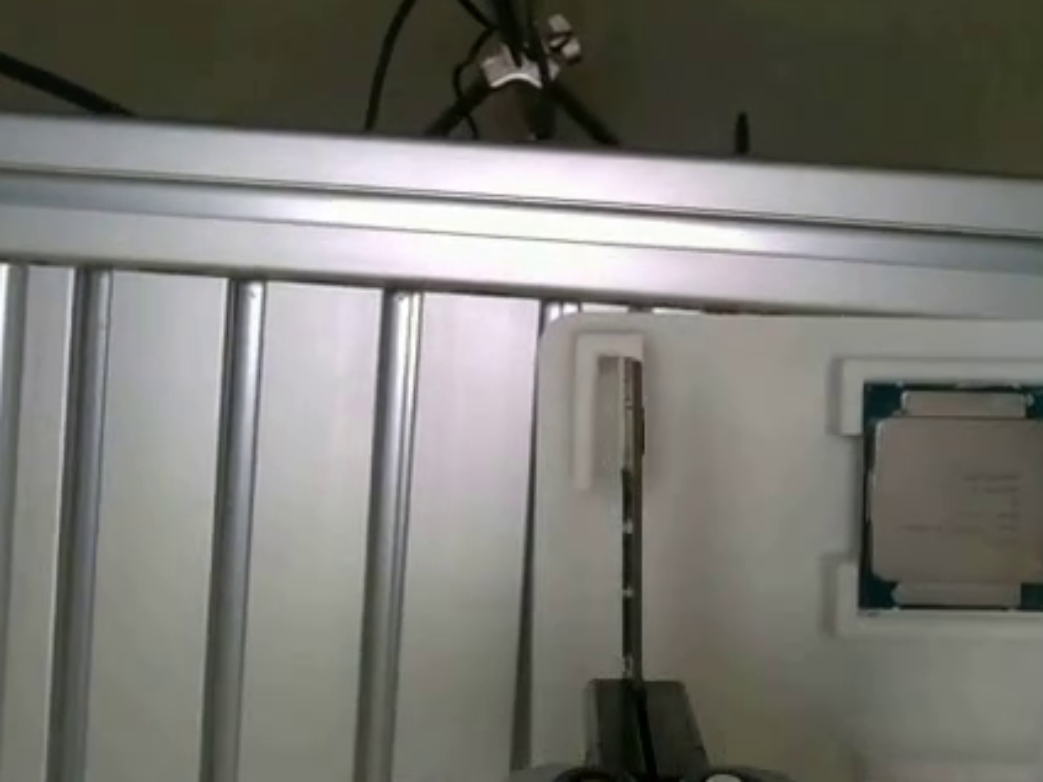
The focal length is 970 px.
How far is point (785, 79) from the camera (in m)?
1.081
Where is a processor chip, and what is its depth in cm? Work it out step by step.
Pixel: (958, 458)
Edge pixels: (956, 608), (962, 387)
Size in the image = sqrt((962 - 956)**2 + (608 - 387)**2) = 221 px
Real size ~ 5.1 cm
Depth = focal length * real size / size in the image = 970 * 5.1 / 221 = 22.4 cm
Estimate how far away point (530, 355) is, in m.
0.244
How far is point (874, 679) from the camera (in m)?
0.234
